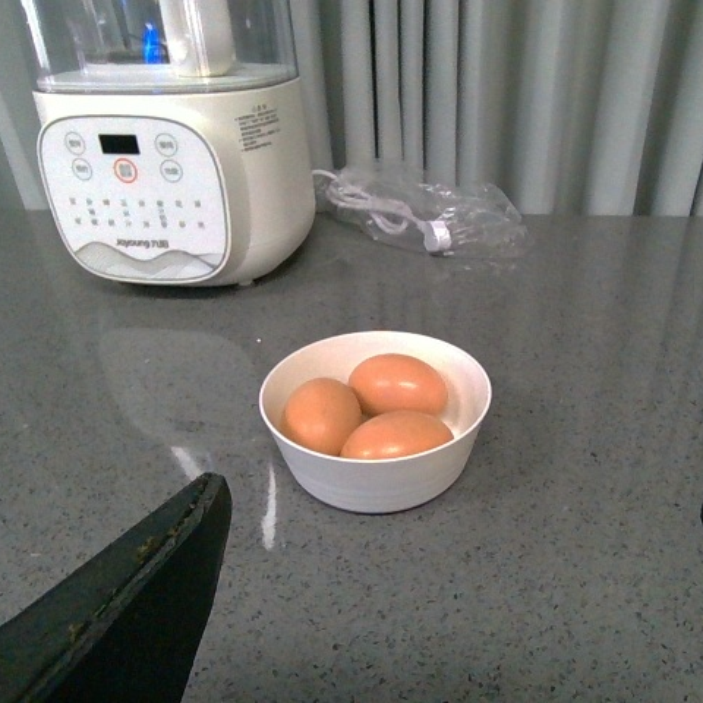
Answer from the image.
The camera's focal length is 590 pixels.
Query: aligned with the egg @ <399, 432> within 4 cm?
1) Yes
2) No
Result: 2
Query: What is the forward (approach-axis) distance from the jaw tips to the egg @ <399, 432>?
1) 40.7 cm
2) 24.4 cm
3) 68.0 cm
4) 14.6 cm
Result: 4
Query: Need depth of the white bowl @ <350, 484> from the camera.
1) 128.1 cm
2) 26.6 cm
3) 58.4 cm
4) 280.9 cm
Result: 2
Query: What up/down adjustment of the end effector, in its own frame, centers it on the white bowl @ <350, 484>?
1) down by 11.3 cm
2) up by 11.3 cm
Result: 1
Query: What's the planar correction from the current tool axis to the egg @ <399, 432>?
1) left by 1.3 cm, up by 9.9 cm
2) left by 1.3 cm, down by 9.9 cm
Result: 2
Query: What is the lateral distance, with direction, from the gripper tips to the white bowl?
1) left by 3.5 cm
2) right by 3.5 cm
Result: 1
